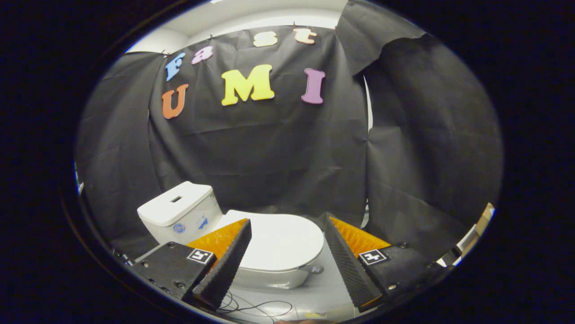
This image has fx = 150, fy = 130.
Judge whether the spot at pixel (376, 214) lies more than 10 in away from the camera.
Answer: Yes.
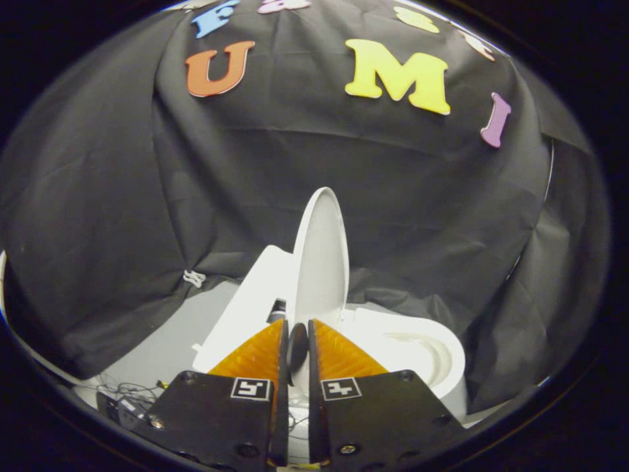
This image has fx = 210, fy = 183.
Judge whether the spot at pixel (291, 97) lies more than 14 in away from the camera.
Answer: Yes.
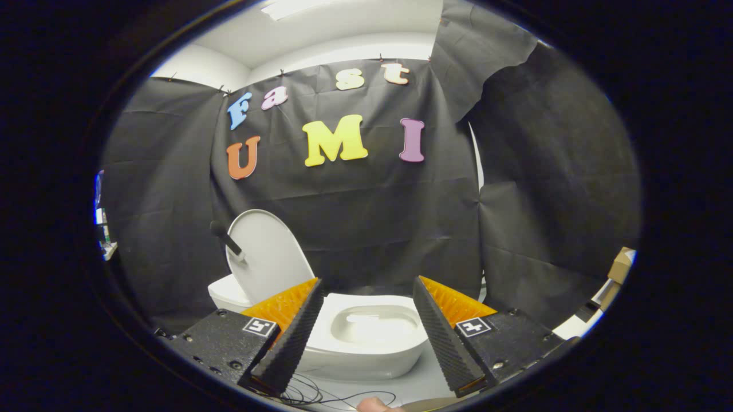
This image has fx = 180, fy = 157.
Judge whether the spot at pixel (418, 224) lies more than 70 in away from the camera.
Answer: No.
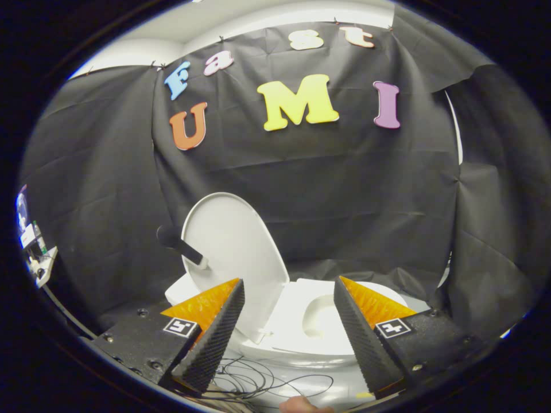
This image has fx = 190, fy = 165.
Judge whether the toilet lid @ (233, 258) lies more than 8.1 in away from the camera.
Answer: Yes.
